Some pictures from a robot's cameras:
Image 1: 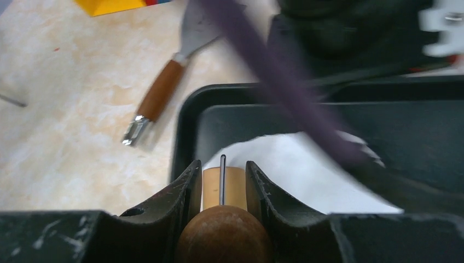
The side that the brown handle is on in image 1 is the left.
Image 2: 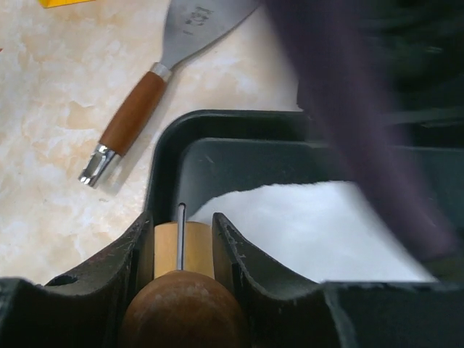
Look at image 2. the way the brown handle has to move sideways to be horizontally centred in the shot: right.
